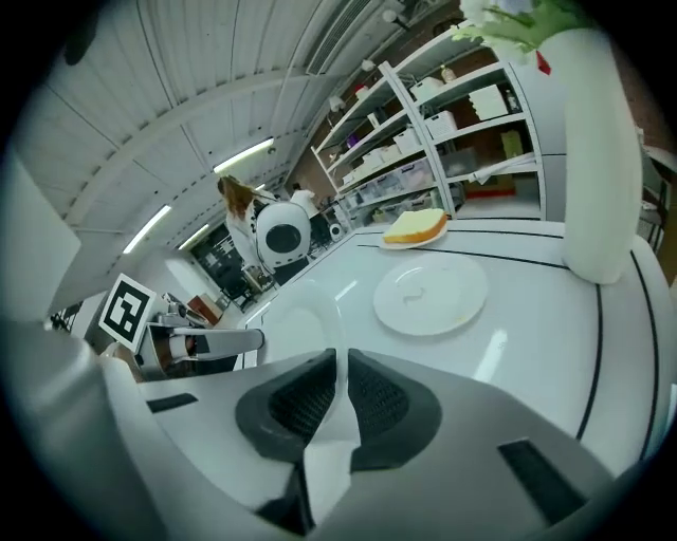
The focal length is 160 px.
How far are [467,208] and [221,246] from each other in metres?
6.747

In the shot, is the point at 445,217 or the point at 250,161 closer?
the point at 445,217

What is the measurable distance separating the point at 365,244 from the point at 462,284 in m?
0.316

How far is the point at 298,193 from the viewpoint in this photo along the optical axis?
122.38 inches

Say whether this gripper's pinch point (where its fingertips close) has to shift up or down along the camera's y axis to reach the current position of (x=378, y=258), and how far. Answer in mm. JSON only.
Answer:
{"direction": "up", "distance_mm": 84}

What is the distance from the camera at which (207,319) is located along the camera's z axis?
12.016ft

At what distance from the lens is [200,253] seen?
15.125ft

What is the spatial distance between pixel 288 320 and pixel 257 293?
4104 millimetres

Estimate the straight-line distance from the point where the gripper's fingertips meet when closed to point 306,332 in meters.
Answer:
0.047

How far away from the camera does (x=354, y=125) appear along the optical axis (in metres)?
2.034

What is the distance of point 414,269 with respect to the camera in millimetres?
246

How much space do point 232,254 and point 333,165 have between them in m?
4.799

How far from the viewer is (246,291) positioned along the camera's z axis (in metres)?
3.537

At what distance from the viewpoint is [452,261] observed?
21.8 centimetres

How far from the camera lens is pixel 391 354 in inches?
6.33

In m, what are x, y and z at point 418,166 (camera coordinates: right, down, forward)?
(0.848, -1.164, 1.466)

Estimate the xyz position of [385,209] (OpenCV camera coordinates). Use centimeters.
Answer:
(66.6, -93.8, 226.3)

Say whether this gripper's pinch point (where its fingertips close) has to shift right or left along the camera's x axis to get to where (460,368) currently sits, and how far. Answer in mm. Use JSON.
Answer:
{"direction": "right", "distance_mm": 114}

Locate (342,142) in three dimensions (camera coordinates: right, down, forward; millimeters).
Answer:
(16, -2574, 2639)

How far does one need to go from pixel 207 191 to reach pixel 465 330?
4.870m

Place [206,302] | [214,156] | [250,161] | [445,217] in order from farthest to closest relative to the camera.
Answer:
[206,302], [250,161], [214,156], [445,217]

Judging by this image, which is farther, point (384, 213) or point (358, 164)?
point (358, 164)

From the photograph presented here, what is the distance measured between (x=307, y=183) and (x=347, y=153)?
308.0cm

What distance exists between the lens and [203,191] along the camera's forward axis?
2.842 metres

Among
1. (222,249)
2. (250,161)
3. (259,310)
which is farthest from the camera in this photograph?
(222,249)

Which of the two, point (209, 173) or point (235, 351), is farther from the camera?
point (209, 173)

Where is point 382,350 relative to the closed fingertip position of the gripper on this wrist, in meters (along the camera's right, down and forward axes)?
(0.055, 0.039, 0.065)
